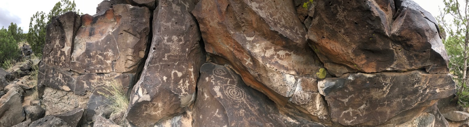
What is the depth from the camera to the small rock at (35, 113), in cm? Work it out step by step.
Edges: (24, 111), (45, 111)
Actual span parallel to the image plane ≈ 35.2 cm
Span in the image = 45 - 24 = 21 px
Focal length ≈ 250 px
Distance = focal length · actual span / span in the image = 250 · 35.2 / 21 = 419.0 cm
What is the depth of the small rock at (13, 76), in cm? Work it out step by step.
Edges: (4, 77), (19, 75)
Actual span parallel to the image plane ≈ 32.6 cm
Span in the image = √((19 - 4)² + (77 - 75)²) = 15 px
Distance = focal length · actual span / span in the image = 250 · 32.6 / 15 = 543.3 cm
